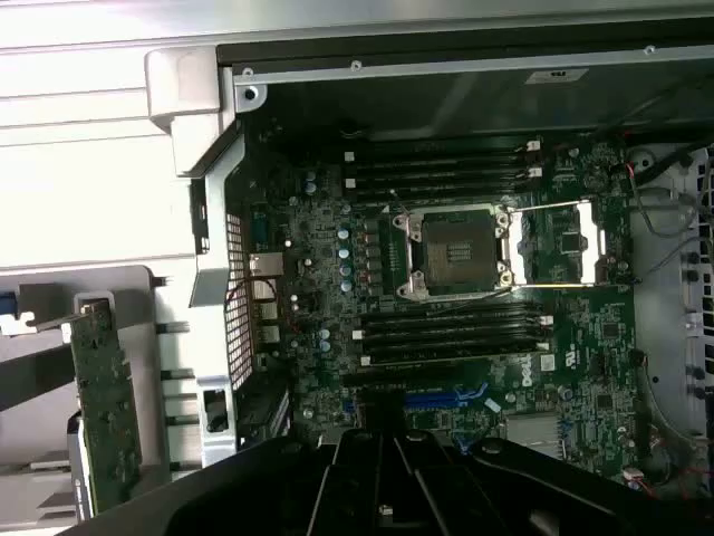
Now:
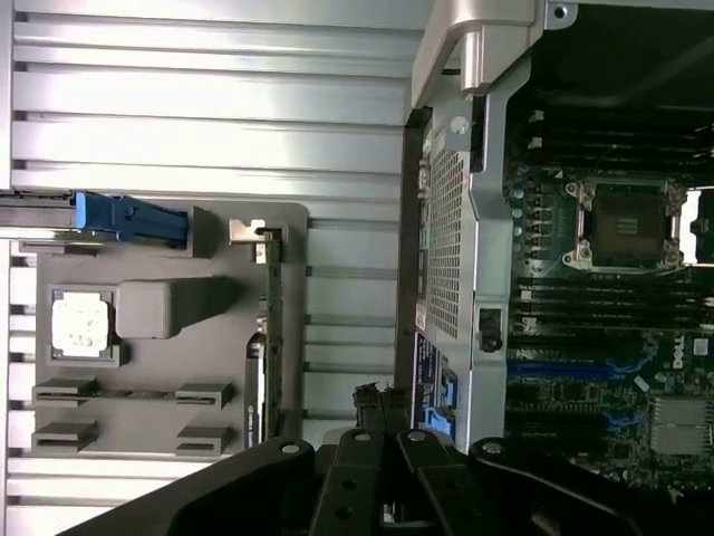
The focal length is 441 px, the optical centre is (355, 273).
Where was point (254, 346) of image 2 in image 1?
[78, 420]
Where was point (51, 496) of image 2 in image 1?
out of view
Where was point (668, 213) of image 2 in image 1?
[498, 235]
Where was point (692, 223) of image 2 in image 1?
[518, 245]
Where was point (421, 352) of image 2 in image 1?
hidden
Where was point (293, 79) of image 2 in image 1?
[121, 144]
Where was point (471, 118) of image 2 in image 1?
[192, 203]
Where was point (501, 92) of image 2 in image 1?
[217, 172]
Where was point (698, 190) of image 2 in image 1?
[520, 211]
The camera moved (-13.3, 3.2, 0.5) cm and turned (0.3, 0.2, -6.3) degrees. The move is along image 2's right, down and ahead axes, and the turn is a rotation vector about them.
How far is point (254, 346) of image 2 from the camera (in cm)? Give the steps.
Match in image 1: (78, 420)
Lens distortion: small
Without the rotation = (78, 420) rotated by (-0.3, -0.2, 6.3) degrees = (61, 391)
Disparity in x = 61 - 254 = -193 px
Pixels from centre = 61 - 355 = -294 px
Depth = (focal length · move right - pixels from centre · move ahead) / disparity = (441 · (-13.3) - (-294) · 0.5) / (-193) = (-5865.3 - (-147)) / (-193) = -5718.3 / (-193) = 29.6 cm
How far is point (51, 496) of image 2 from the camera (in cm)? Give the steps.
Match in image 1: out of view, so can't triangulate
Estimated depth ≈ 36.6 cm
